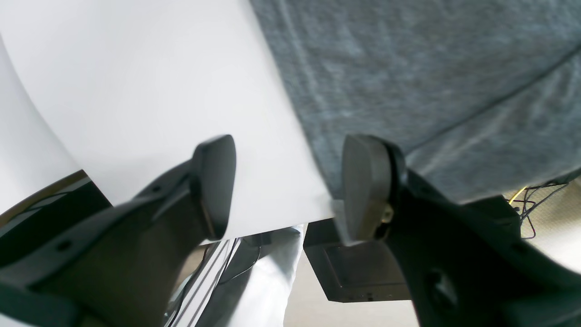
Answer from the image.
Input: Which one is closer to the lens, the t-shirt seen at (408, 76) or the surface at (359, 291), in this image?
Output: the t-shirt seen at (408, 76)
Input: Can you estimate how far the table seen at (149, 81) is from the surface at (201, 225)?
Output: 18.7cm
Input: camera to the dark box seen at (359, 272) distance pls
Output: 69.0cm
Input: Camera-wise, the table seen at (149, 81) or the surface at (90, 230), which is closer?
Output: the surface at (90, 230)
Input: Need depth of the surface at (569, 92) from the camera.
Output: 14.7cm
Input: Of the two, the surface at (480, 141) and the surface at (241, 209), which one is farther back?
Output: the surface at (241, 209)
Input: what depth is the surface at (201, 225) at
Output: 8.9cm
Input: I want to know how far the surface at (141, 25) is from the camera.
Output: 19.5cm
